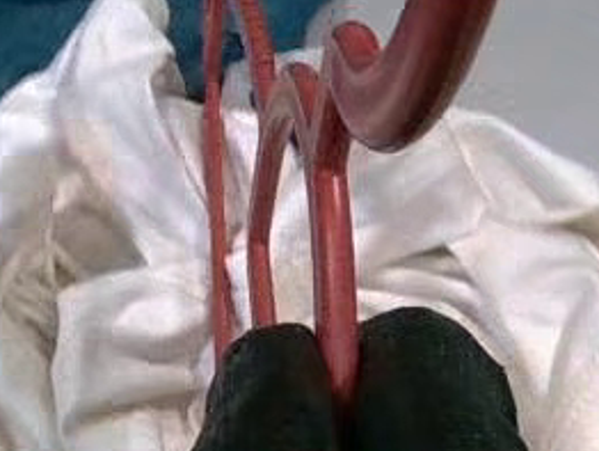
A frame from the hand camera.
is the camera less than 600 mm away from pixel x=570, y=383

Yes

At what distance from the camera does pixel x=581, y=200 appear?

That's 266 mm.

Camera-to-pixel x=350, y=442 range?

Maybe 79 mm.

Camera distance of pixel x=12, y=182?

Its depth is about 248 mm.

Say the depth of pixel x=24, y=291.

Close to 243 mm.

